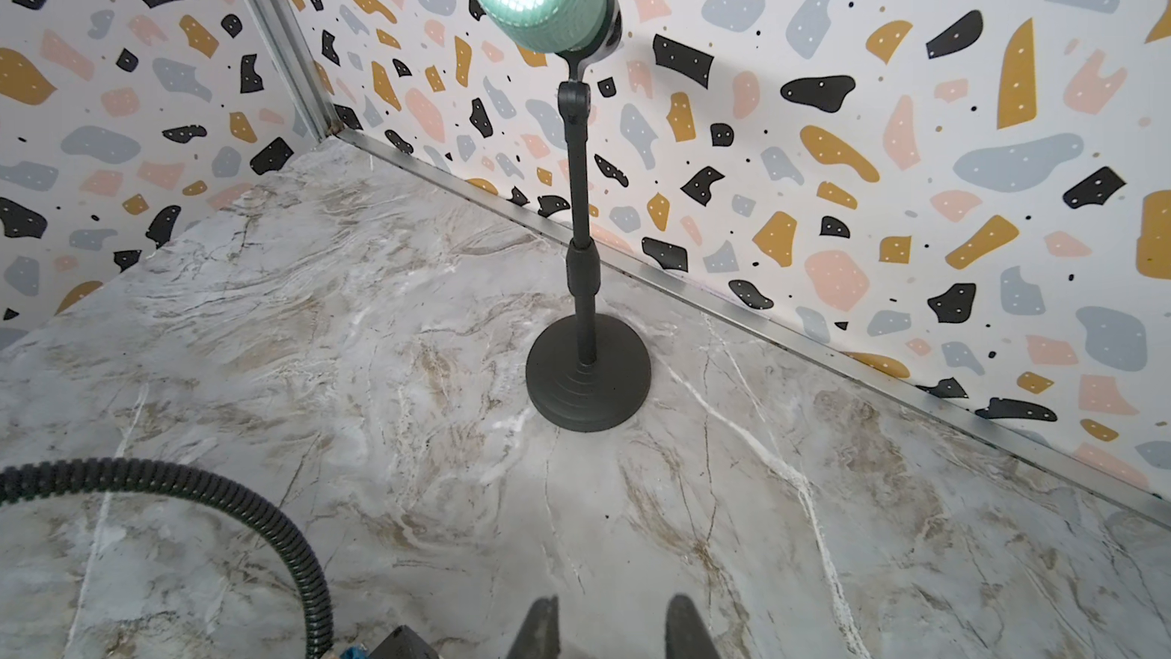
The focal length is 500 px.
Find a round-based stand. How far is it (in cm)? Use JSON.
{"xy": [586, 399], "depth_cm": 43.4}
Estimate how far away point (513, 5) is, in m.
0.160
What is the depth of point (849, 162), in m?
0.390
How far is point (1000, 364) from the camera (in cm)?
43.0
